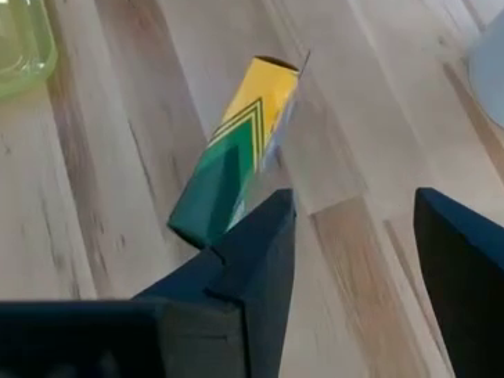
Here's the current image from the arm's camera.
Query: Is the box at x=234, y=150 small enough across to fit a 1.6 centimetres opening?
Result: No
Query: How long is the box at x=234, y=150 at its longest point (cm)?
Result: 10.2 centimetres
